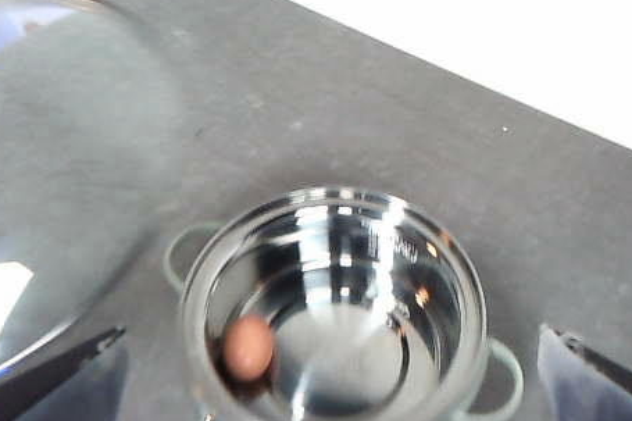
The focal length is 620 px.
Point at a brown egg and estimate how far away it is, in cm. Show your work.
Location: (250, 345)
Opposite edges: (248, 314), (248, 384)
Apparent size = 384 − 314 = 70 px
True size ≈ 5.7 cm
Depth = focal length × true size / apparent size = 620 × 5.7 / 70 = 50.5 cm
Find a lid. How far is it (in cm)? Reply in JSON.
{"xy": [34, 170], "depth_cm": 73.3}
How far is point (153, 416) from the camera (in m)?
0.566
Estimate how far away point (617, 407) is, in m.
0.106
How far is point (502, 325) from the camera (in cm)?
61.8
